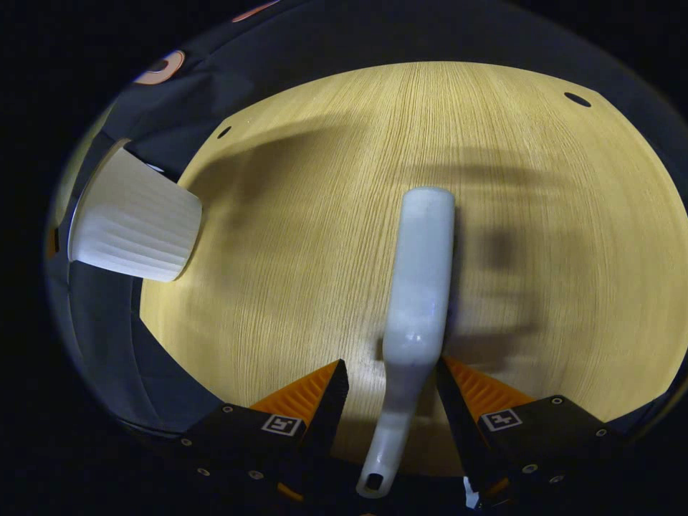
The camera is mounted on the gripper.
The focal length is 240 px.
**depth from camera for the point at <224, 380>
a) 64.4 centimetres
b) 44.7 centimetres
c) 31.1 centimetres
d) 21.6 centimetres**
d)

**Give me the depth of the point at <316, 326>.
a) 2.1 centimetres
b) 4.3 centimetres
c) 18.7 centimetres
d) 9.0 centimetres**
c)

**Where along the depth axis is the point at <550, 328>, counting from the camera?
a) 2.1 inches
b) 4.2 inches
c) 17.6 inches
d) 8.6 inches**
b)

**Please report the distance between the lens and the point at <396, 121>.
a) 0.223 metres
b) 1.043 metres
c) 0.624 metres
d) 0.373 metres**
a)

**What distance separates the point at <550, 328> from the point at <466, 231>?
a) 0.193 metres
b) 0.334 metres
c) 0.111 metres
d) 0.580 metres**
c)

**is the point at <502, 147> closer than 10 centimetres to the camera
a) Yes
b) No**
b)

